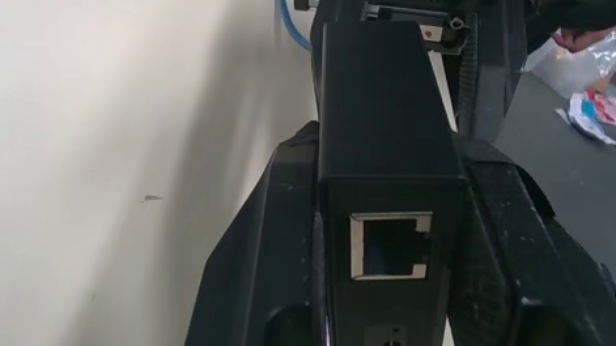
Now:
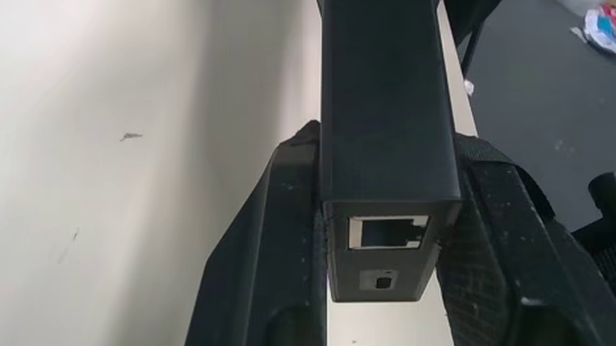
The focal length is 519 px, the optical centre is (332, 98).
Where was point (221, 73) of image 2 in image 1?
[239, 141]
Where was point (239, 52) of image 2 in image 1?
[257, 122]
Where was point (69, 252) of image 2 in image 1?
[86, 314]
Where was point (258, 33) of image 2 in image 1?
[274, 103]
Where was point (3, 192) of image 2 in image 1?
[26, 247]
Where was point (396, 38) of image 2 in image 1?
moved
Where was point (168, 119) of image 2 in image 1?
[186, 184]
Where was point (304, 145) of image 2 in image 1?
on the gripper
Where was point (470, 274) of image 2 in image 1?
on the gripper
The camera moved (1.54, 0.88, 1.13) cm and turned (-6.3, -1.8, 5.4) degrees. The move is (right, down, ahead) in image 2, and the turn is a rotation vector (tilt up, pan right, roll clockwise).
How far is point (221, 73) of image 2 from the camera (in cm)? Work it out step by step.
In image 1: (239, 141)
Lens distortion: small
Corrected for the turn = (239, 141) rotated by (6.3, 1.8, -5.4) degrees = (258, 92)
Shift in x = 258 - 221 = 37 px
Pixels from centre = 258 - 332 = -74 px
Depth = (focal length · move right - pixels from centre · move ahead) / shift = (519 · 1.54 - (-74) · 1.13) / 37 = (799.26 - (-83.62)) / 37 = 882.88 / 37 = 23.9 cm
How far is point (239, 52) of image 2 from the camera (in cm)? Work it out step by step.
In image 1: (257, 122)
Lens distortion: small
Corrected for the turn = (257, 122) rotated by (6.3, 1.8, -5.4) degrees = (273, 71)
Shift in x = 273 - 239 = 34 px
Pixels from centre = 273 - 332 = -59 px
Depth = (focal length · move right - pixels from centre · move ahead) / shift = (519 · 1.54 - (-59) · 1.13) / 34 = (799.26 - (-66.67)) / 34 = 865.93 / 34 = 25.5 cm
